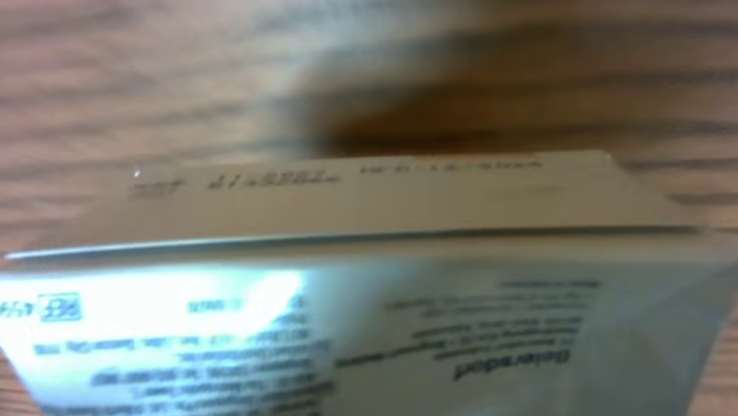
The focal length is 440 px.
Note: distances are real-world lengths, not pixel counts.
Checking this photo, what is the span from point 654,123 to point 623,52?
19 mm

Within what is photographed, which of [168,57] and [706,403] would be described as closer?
[168,57]

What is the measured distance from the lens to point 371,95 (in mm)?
109

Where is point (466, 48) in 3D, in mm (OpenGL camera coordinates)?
(23, 37, -101)

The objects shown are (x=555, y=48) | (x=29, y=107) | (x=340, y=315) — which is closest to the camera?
(x=340, y=315)

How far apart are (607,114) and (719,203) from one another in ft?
0.131

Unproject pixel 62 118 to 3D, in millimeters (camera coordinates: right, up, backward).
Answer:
(-85, 25, -126)

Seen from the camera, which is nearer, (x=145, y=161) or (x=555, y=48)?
(x=555, y=48)

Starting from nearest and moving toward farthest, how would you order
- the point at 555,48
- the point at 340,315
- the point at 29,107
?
the point at 340,315
the point at 555,48
the point at 29,107

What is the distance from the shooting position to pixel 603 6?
9.3 centimetres

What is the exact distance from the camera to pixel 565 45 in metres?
0.097

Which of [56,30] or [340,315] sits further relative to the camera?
[56,30]

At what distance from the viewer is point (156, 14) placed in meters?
0.109

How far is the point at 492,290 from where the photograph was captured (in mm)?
49

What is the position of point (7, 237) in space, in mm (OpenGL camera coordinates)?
(-120, -10, -150)

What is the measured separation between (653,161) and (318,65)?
8.6 cm

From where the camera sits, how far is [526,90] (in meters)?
0.103

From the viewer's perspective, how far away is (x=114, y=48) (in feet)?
0.375

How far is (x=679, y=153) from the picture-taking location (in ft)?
0.341

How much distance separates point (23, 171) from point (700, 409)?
23.0 cm

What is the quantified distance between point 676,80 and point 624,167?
0.073ft

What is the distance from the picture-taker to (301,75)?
110 millimetres

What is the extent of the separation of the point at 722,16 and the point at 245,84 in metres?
0.109
